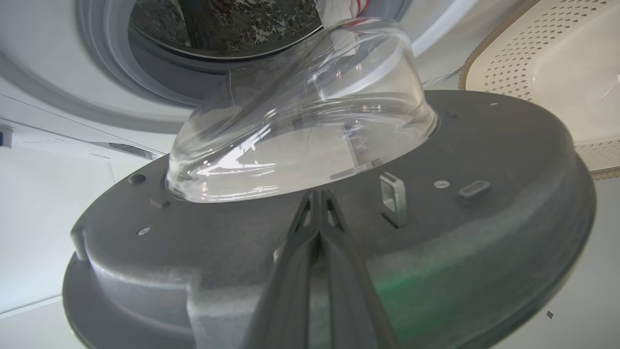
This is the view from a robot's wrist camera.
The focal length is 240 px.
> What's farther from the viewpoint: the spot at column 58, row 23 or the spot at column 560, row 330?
the spot at column 560, row 330
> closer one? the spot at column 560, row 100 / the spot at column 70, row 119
the spot at column 70, row 119
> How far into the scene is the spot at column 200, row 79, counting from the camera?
29.0 cm
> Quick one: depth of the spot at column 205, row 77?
29.8 cm
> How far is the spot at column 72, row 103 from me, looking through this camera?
19.3 cm
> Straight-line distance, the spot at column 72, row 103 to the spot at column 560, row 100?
60.5 cm
